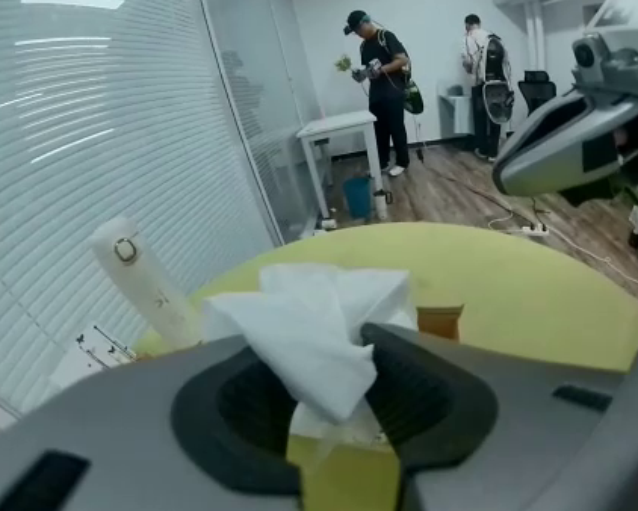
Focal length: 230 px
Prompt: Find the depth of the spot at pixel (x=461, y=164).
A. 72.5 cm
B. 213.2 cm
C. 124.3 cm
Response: B.

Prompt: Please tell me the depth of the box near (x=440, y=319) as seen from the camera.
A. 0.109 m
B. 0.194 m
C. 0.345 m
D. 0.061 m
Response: B.

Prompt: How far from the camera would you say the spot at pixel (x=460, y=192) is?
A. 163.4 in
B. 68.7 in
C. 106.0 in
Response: B.

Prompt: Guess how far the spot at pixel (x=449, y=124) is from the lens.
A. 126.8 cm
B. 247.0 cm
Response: B.

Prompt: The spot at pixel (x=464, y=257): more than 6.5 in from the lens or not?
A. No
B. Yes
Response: B.

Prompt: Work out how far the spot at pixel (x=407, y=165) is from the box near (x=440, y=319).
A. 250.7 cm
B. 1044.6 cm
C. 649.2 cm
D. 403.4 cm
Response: A.

